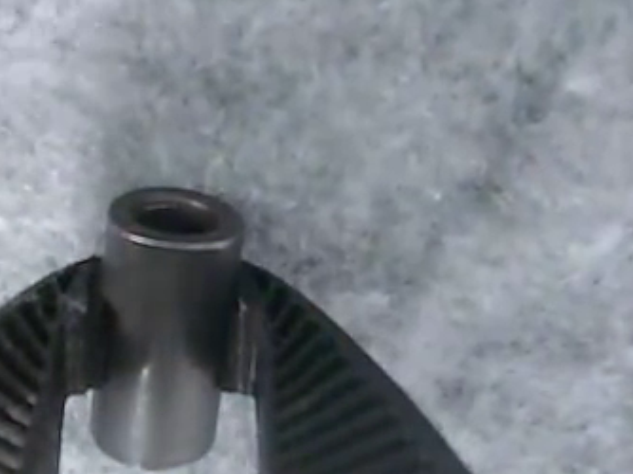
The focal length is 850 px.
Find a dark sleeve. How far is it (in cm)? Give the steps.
Pixel: (167, 321)
Edge pixels: (155, 188), (168, 467)
Span in the image = sqrt((168 - 155)^2 + (467 - 188)^2) = 279 px
Real span: about 3.8 cm
Distance = focal length * real span / span in the image = 850 * 3.8 / 279 = 11.6 cm
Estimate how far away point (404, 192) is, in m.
0.121
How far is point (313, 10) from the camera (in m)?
0.113
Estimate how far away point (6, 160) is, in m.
0.120
